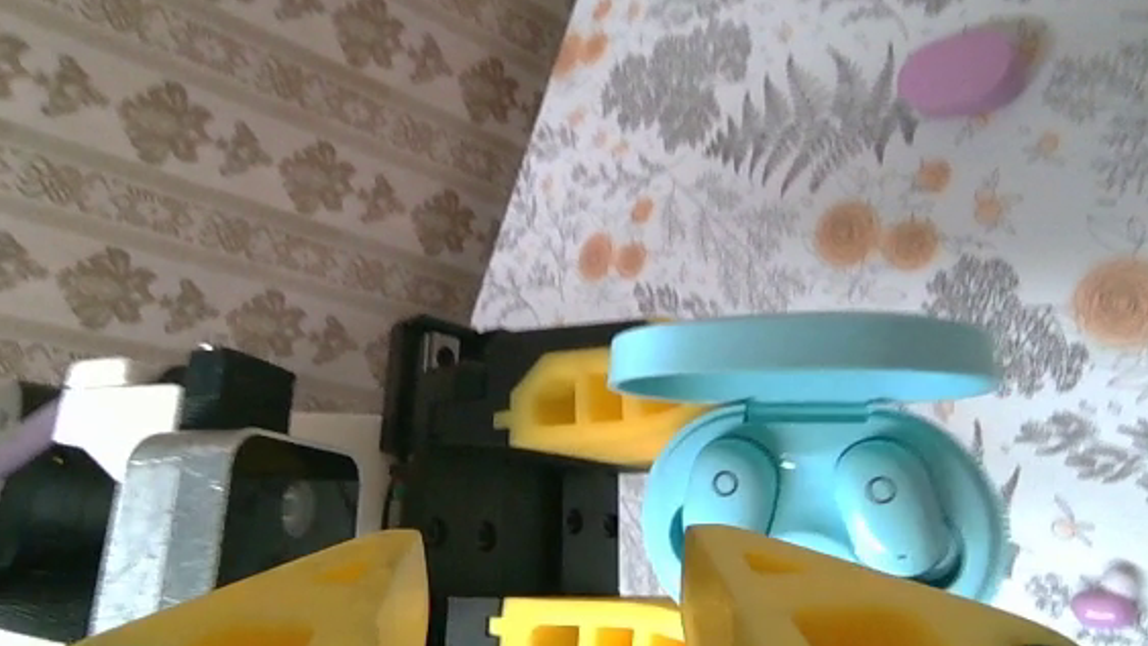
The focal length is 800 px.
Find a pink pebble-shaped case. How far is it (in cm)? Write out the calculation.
Pixel: (967, 72)
Endpoints: (956, 34), (972, 118)
Size in pixels = sqrt((972 - 956)**2 + (118 - 34)**2) = 86 px
True size ~ 4.6 cm
Distance from the camera = focal length * true size / size in pixels = 800 * 4.6 / 86 = 42.8 cm
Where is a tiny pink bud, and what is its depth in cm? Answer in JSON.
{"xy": [1112, 602], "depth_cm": 32.6}
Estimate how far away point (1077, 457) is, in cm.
35.0
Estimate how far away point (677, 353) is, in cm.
11.7
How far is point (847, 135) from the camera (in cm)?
48.7
